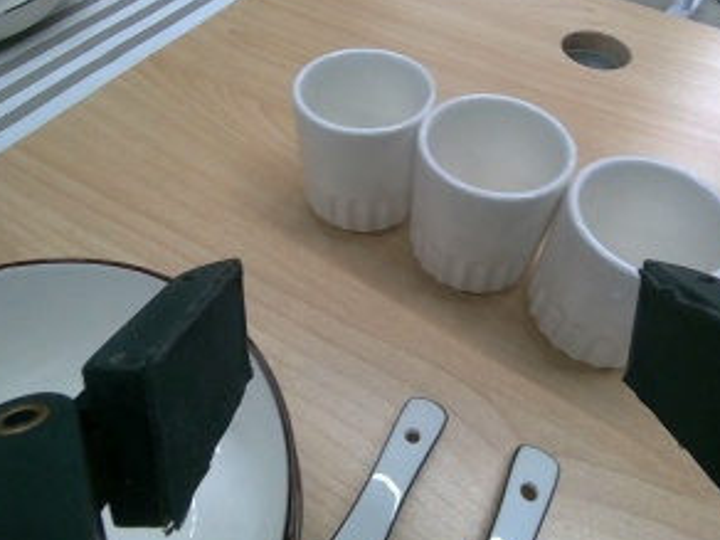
Estimate, in the real 3D scene, the distance from point (622, 191) to point (395, 23). Answer in a sentence.
A straight line from point (622, 191) to point (395, 23) would be 24.5 centimetres long.
Estimate the true distance between point (516, 166) and point (242, 129). Tell me briefly.
The distance of point (516, 166) from point (242, 129) is about 16.4 centimetres.
how far past point (516, 166) is point (395, 23), depth-wise
Answer in a sentence.
Measured from the camera, point (395, 23) sits behind point (516, 166) by 15.0 centimetres.
Estimate the distance between the camera and point (215, 50). Tell me briefly.
The camera is separated from point (215, 50) by 36.5 centimetres.
How far is it from point (215, 50) over to point (57, 67)? Tell me briefly.
The distance separating point (215, 50) and point (57, 67) is roughly 10.0 centimetres.
which of point (57, 67) and point (622, 191) does the camera see from farther away
Answer in a sentence.
Seen from the camera, of point (57, 67) and point (622, 191) the further one is point (57, 67).
Give the depth of point (282, 200) relative to the camera. Tell me briefly.
In camera coordinates, point (282, 200) has a depth of 28.5 centimetres.
